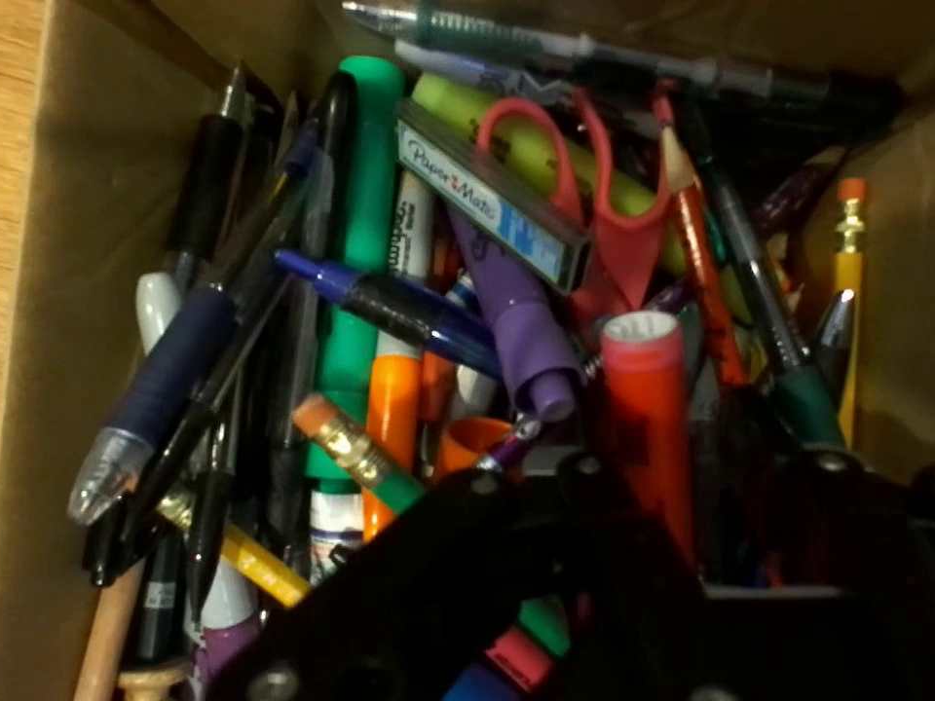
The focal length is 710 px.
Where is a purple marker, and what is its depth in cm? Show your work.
Pixel: (539, 361)
Edges: (485, 320), (545, 299)
Apparent size = sqrt((545 - 485)^2 + (320 - 299)^2) = 64 px
Actual size: about 1.6 cm
Depth = focal length * actual size / apparent size = 710 * 1.6 / 64 = 17.8 cm
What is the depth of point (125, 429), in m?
0.145
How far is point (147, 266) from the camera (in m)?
0.177
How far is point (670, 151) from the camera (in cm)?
18.3
